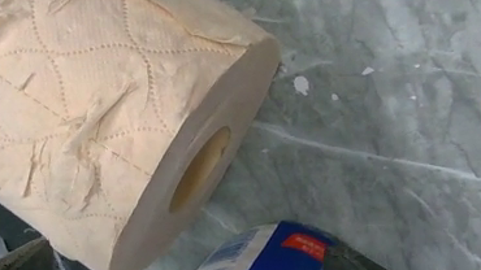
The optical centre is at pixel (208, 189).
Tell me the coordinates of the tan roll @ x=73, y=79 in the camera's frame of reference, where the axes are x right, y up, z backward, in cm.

[-4.2, 3.4, -15.8]

